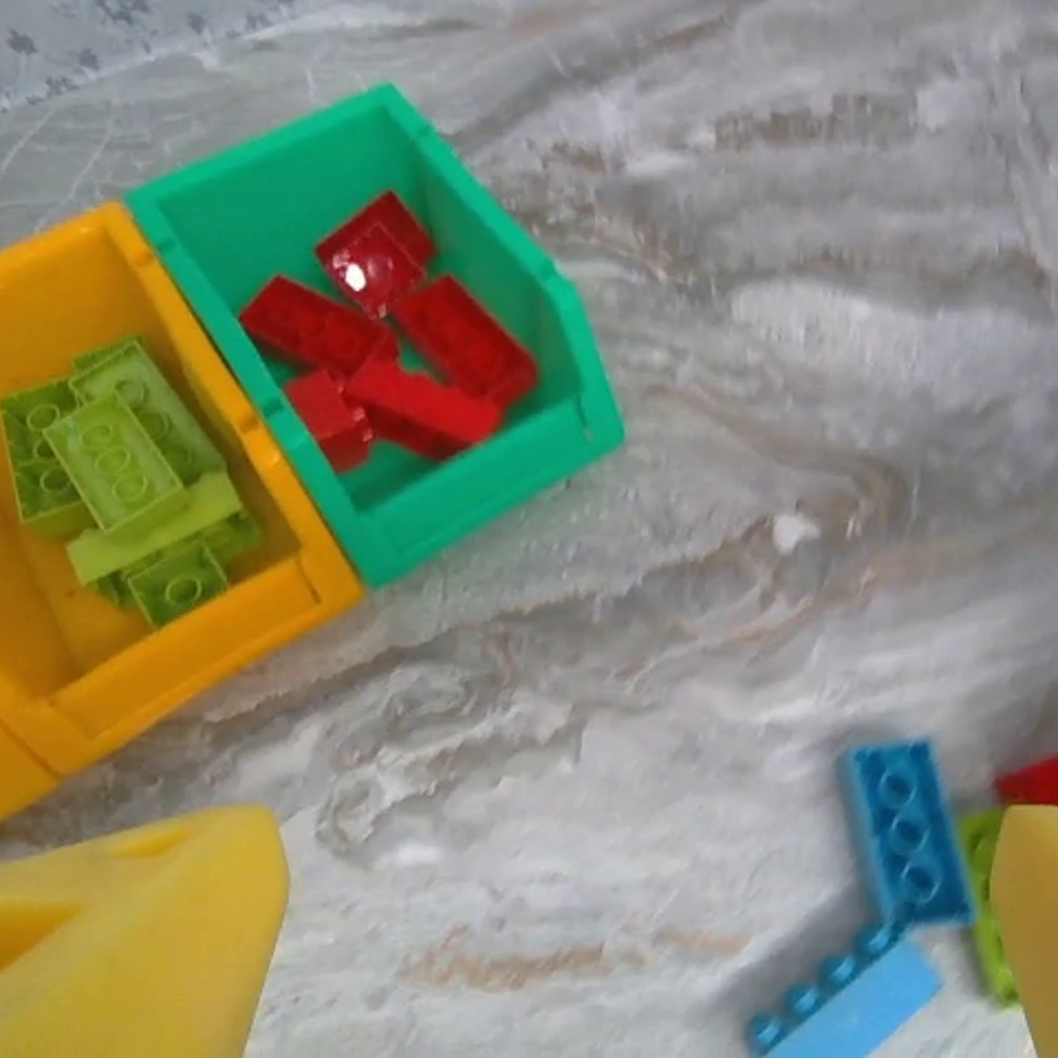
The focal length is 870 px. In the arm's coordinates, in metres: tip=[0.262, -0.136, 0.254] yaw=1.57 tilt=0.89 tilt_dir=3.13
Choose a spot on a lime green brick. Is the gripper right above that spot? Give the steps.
Lime green brick: at (979, 827)
Spot straight below the gripper: (624, 911)
Offset right in the picture ≈ 0.132 m
Offset up in the picture ≈ 0.029 m
Picture right, in the arm's axes = (cos(yaw), sin(yaw)) = (cos(1.57), sin(1.57)) = (0.001, 1.000)
Picture up, in the arm's axes = (-sin(yaw), cos(yaw)) = (-1.000, 0.001)
Move = offset right × picture right + offset up × picture up = 0.132 × (0.001, 1.000) + 0.029 × (-1.000, 0.001) = (-0.029, 0.132) m
Target = tip + move = (0.262, -0.136) + (-0.029, 0.132) = (0.233, -0.004) m
Length of the move = √((-0.029)² + 0.132²) = 0.135 m
Lined up (within 0.02 m)? 0.135 ≥ 0.02, so no
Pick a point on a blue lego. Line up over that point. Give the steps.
Blue lego: at (891, 787)
Spot straight below the gripper: (624, 911)
Offset right in the picture ≈ 0.098 m
Offset up in the picture ≈ 0.042 m
Picture right, in the arm's axes = (cos(yaw), sin(yaw)) = (cos(1.57), sin(1.57)) = (0.001, 1.000)
Picture up, in the arm's axes = (-sin(yaw), cos(yaw)) = (-1.000, 0.001)
Move = offset right × picture right + offset up × picture up = 0.098 × (0.001, 1.000) + 0.042 × (-1.000, 0.001) = (-0.042, 0.098) m
Target = tip + move = (0.262, -0.136) + (-0.042, 0.098) = (0.220, -0.038) m
Length of the move = √((-0.042)² + 0.098²) = 0.107 m
Lined up to begin with (within 0.02 m)? 0.107 ≥ 0.02, so no
